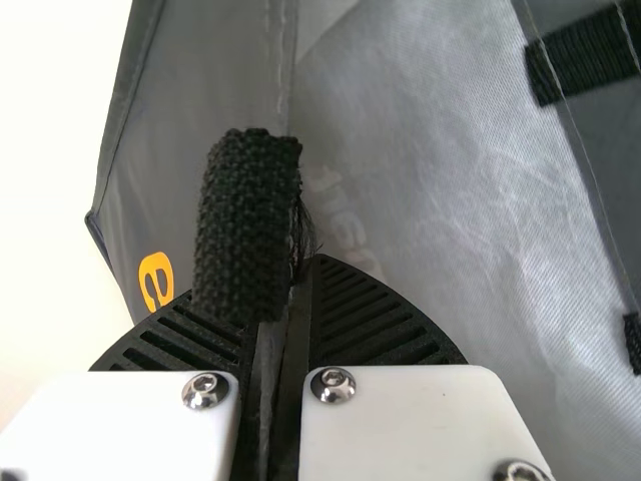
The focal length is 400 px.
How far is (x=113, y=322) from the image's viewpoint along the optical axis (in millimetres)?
389

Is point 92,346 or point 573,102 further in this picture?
point 92,346

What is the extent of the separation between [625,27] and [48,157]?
0.458m

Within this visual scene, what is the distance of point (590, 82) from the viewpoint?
5.63 inches

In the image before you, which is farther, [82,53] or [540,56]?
[82,53]

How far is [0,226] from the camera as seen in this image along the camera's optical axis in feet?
1.177

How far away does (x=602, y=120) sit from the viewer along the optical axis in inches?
5.75

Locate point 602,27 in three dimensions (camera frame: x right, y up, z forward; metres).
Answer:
(0.096, 0.073, 0.133)

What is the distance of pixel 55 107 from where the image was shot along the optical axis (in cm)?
40.5

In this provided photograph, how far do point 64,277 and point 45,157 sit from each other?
4.81 inches

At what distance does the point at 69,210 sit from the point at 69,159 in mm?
55

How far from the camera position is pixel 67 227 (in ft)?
1.268

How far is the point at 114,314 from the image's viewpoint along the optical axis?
1.282ft

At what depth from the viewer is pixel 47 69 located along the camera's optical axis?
1.342 ft

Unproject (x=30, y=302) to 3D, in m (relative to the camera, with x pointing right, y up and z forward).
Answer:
(-0.267, -0.057, 0.357)

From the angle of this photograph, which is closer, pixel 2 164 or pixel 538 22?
pixel 538 22

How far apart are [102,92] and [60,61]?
1.91 inches

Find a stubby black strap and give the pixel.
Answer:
(245,224)
